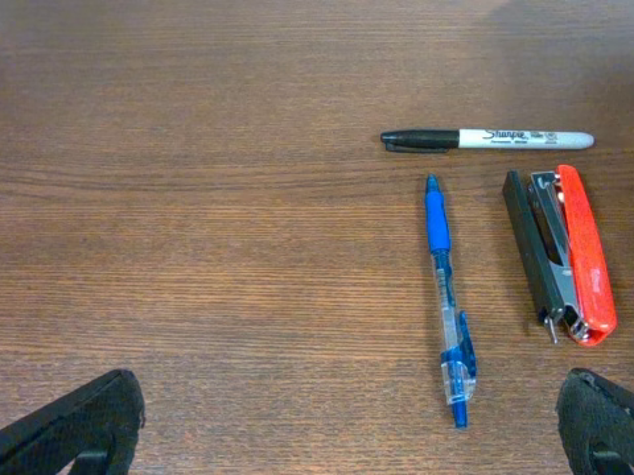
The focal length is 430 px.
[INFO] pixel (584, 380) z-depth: 8.2 cm
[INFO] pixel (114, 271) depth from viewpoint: 25.5 cm
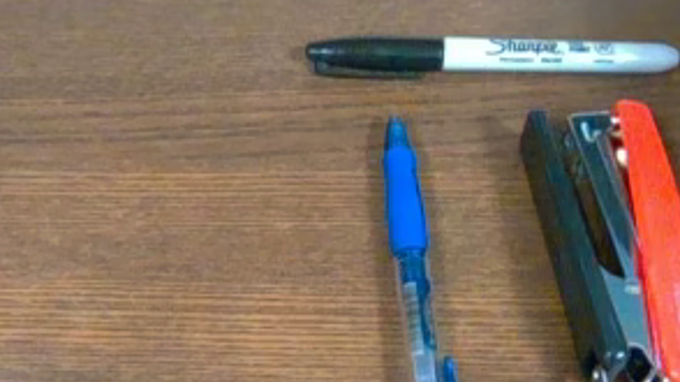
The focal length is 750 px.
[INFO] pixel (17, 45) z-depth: 29.5 cm
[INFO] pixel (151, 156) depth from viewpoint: 26.3 cm
